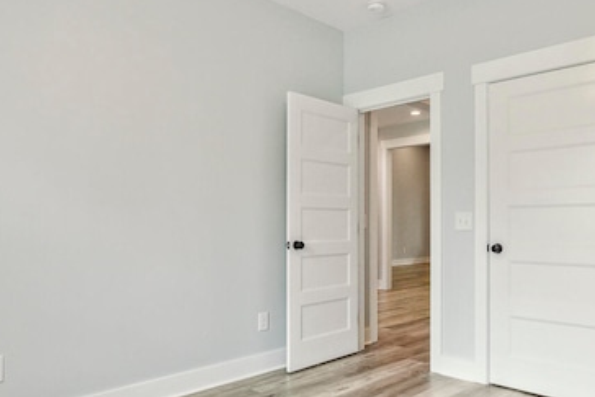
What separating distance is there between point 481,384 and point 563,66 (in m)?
2.07

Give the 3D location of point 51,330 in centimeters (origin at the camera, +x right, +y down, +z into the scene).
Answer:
(-126, 70, 267)

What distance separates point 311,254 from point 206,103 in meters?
1.28

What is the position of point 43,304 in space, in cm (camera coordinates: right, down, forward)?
(-128, 55, 265)

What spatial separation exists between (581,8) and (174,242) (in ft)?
9.27

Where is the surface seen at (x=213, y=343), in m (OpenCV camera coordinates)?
(-0.54, 0.97, 3.29)

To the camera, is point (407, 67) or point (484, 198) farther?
point (407, 67)

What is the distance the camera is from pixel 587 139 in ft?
8.74

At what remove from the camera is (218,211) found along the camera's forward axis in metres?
3.36

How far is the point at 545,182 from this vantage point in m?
2.84

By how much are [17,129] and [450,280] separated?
269 centimetres

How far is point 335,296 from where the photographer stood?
377 cm

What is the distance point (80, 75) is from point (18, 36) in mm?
314

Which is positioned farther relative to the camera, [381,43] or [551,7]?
[381,43]

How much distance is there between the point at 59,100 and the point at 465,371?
2.94 metres

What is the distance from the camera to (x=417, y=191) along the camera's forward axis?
10.6m

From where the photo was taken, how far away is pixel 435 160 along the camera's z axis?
3.42 metres

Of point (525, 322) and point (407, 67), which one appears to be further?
point (407, 67)

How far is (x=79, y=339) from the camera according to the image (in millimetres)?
2764

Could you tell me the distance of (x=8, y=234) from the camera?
101 inches

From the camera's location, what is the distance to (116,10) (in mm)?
2990
